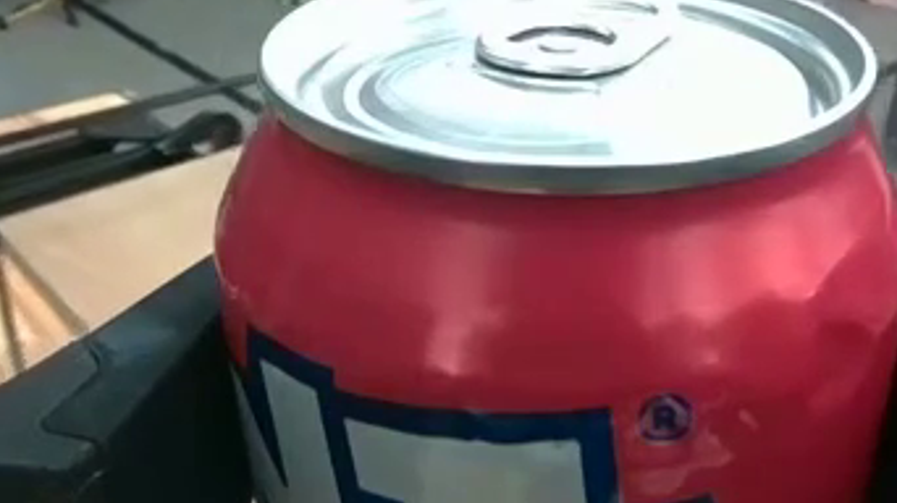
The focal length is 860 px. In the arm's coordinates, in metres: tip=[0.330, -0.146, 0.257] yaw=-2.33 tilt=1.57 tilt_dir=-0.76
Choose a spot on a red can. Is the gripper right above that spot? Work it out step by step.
Red can: pixel (567, 268)
Where the gripper would land: (565, 276)
Gap right in the picture ≈ -0.005 m
Gap up in the picture ≈ -0.045 m
Picture right, in the arm's axes = (cos(yaw), sin(yaw)) = (cos(-2.33), sin(-2.33)) = (-0.688, -0.725)
Picture up, in the arm's axes = (-sin(yaw), cos(yaw)) = (0.725, -0.688)
Move = gap right · picture right + gap up · picture up = -0.005 · (-0.688, -0.725) + (-0.045) · (0.725, -0.688) = (-0.029, 0.035) m
Target = tip + move = (0.330, -0.146) + (-0.029, 0.035) = (0.301, -0.111) m
Distance to move = √((-0.029)² + 0.035²) = 0.045 m
Lined up (within 0.02 m)? 0.045 ≥ 0.02, so no
